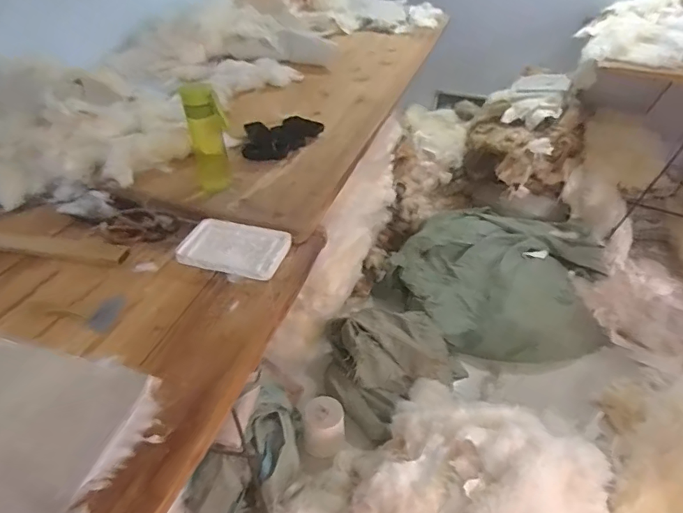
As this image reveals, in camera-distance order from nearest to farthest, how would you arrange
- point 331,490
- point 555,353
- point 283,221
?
point 283,221 → point 331,490 → point 555,353

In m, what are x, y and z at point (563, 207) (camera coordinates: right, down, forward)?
(1.144, -0.239, 2.432)

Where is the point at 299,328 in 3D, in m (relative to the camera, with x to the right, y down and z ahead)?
(-0.151, 0.270, 1.717)

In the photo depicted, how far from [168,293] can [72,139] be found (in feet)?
1.680

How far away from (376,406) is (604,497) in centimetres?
72.1

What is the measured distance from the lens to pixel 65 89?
1185 millimetres

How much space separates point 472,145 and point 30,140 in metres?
2.075

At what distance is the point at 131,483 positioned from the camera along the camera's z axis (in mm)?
551

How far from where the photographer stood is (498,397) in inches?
65.43

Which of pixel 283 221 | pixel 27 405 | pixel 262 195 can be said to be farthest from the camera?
pixel 262 195

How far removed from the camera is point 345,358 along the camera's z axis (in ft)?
5.459

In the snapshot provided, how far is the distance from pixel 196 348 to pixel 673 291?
2347 millimetres

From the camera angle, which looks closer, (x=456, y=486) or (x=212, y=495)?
(x=456, y=486)

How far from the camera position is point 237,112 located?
4.630 ft

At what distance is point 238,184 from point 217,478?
0.803 meters

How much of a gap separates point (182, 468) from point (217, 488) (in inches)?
31.51

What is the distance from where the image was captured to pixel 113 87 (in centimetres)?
130.7

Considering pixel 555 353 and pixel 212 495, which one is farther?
pixel 555 353

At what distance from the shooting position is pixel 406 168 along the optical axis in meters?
2.271

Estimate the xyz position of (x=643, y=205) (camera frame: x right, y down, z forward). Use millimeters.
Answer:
(1593, -259, 2486)

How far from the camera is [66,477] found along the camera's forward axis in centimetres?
54.6

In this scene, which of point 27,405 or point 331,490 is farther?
point 331,490

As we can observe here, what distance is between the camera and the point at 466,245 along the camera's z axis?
2.073 metres
